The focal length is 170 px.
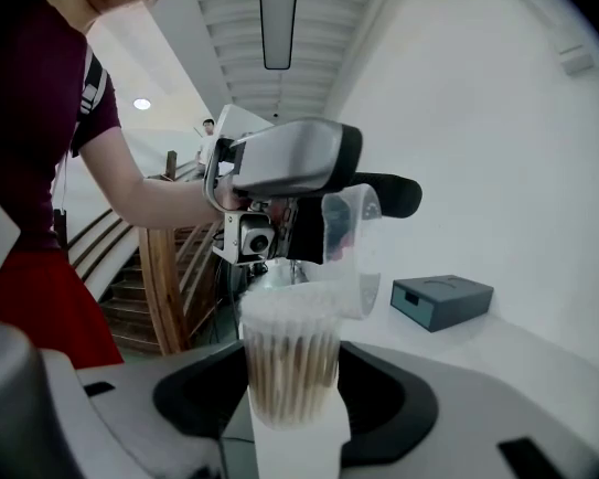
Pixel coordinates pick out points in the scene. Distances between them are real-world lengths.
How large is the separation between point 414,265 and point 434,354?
0.48m

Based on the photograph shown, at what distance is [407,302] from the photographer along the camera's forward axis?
0.33m

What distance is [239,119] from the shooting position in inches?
4.82

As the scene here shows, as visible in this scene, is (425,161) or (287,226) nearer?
(287,226)

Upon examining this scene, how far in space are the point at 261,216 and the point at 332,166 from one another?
115mm

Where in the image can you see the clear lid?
(353, 247)

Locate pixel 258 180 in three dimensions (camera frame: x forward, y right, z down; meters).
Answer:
(0.072, -0.018, -0.026)

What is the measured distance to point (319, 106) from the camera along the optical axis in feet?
6.30

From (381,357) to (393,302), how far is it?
0.39 m

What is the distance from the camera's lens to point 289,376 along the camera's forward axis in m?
0.07

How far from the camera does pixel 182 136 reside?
311.9 cm

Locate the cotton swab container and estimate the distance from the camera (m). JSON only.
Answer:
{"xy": [289, 353], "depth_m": 0.067}

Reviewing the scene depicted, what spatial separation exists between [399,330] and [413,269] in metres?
0.42

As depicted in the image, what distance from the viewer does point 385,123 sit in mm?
744

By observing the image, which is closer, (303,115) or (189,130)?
(303,115)

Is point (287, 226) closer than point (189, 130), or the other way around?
point (287, 226)

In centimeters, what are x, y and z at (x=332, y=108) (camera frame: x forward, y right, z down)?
(157.6, 36.0, -140.8)

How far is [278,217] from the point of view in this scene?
160mm

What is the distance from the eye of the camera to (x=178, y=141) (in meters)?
3.05
